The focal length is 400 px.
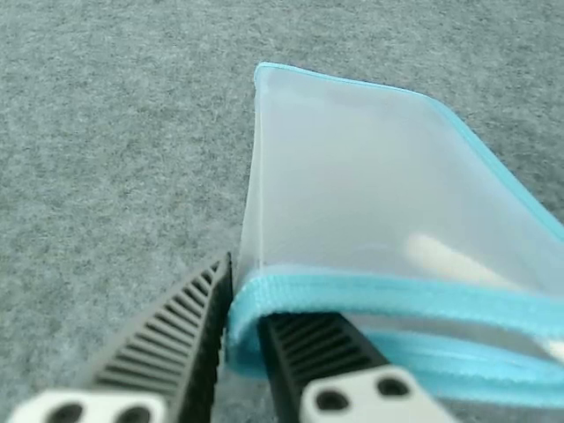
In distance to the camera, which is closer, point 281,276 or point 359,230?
point 281,276

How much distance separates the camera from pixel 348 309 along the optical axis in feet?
0.332

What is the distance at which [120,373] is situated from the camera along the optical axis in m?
0.080

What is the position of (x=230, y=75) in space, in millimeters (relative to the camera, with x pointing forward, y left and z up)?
(276, 35, 96)

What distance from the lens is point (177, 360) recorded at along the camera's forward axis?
84 millimetres

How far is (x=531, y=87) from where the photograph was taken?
299 mm

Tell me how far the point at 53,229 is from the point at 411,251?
0.182 meters

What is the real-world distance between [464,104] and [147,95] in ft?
0.722

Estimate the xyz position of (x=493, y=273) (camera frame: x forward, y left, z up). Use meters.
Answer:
(0.193, -0.103, -0.029)

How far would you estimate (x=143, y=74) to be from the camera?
269mm

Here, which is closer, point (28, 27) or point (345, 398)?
point (345, 398)

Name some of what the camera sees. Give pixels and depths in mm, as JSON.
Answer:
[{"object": "pouch wall", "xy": [446, 259], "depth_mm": 194}]

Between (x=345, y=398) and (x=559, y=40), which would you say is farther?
(x=559, y=40)

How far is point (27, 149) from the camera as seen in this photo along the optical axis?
233mm

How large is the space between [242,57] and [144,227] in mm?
150

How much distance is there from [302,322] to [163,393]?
0.117 ft

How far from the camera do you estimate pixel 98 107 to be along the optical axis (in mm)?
251

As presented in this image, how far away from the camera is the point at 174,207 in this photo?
0.218 metres
